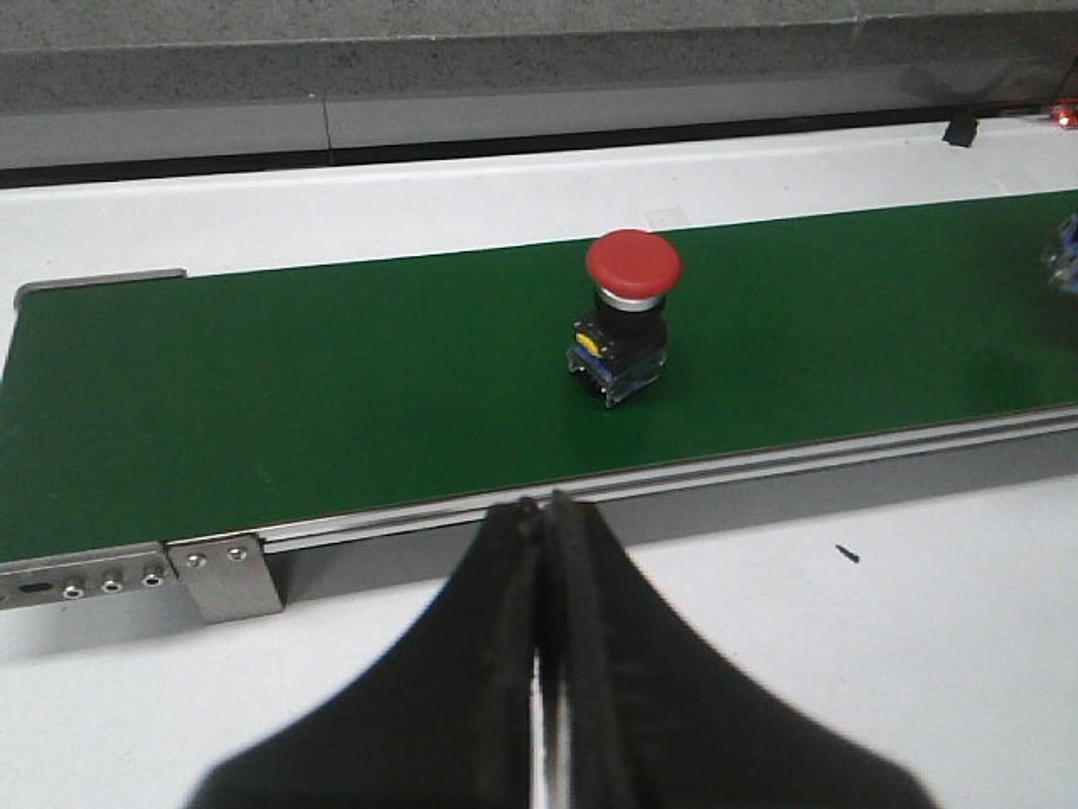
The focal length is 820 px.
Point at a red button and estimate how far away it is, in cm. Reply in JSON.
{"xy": [637, 265], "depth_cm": 33.0}
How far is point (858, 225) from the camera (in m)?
0.469
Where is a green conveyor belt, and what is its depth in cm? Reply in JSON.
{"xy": [177, 408], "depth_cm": 36.2}
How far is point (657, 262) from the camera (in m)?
0.331
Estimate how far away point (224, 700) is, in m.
0.350
